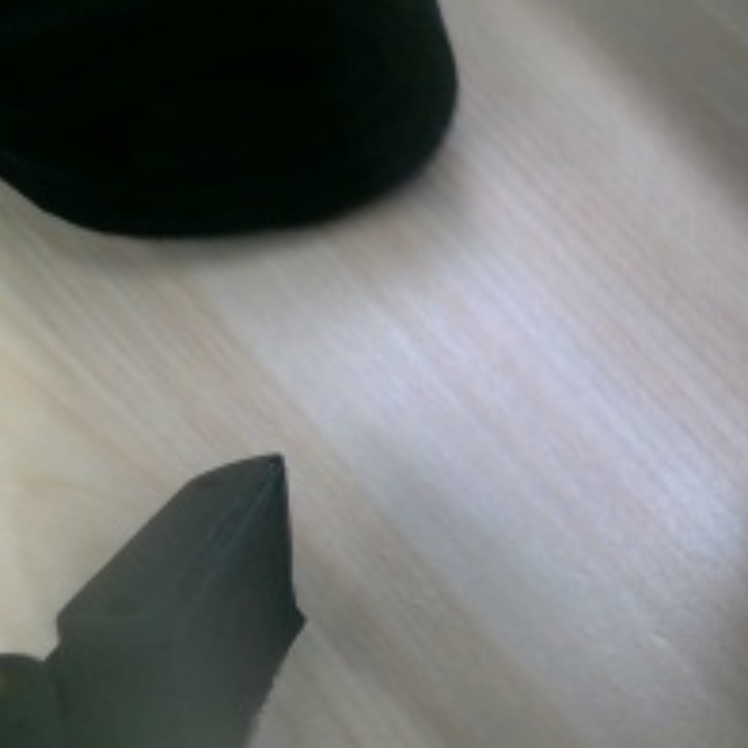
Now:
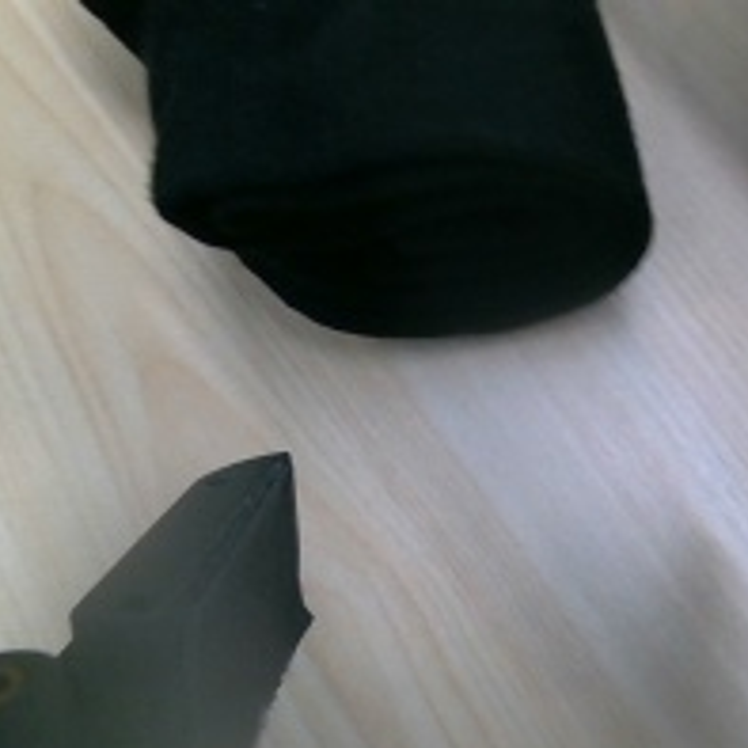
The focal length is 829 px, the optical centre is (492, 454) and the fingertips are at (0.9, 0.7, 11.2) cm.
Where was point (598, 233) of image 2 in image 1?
[397, 83]
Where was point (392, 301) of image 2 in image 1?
[164, 188]
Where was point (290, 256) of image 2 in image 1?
[12, 130]
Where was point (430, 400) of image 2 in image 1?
[235, 314]
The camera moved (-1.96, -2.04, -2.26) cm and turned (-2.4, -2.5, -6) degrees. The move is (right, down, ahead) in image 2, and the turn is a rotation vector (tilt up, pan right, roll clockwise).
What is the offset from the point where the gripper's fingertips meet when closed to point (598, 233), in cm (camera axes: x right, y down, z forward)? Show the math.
In image 1: (397, 83)
Lens distortion: small
Without the rotation = (397, 83) rotated by (2.4, 2.5, 6) degrees = (474, 36)
Disparity in y = 36 - 233 = -197 px
Pixels from centre = 36 - 454 = -418 px
Depth = (focal length * move down - pixels from centre * move ahead) / disparity = (829 * (-2.04) - (-418) * (-2.26)) / (-197) = (-1691.16 - 944.68) / (-197) = -2635.84 / (-197) = 13.4 cm
Right of the camera = (x - centre x) * depth / focal length = (598 - 492) * 13.4 / 829 = 1.7 cm
Down from the camera = (y - centre y) * depth / focal length = (233 - 454) * 13.4 / 829 = -3.6 cm
From the fingertips = (right, down, depth) - fingertips = (1.7, -3.6, 13.4) - (0.9, 0.7, 11.2) = (0.8, -4.3, 2.2) cm
Would closing now pinch that exact spot? no
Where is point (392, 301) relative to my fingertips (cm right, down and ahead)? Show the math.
In image 1: (164, 188)
Lens distortion: small
Without the rotation = (164, 188) rotated by (2.4, 2.5, 6) degrees = (232, 123)
Disparity in y = 123 - 301 = -178 px
Pixels from centre = 123 - 454 = -331 px
Depth = (focal length * move down - pixels from centre * move ahead) / disparity = (829 * (-2.04) - (-331) * (-2.26)) / (-178) = (-1691.16 - 748.06) / (-178) = -2439.22 / (-178) = 13.7 cm
Right of the camera = (x - centre x) * depth / focal length = (392 - 492) * 13.7 / 829 = -1.7 cm
Down from the camera = (y - centre y) * depth / focal length = (301 - 454) * 13.7 / 829 = -2.5 cm
From the fingertips = (right, down, depth) - fingertips = (-1.7, -2.5, 13.7) - (0.9, 0.7, 11.2) = (-2.6, -3.2, 2.5) cm
Would closing now pinch that exact spot? no
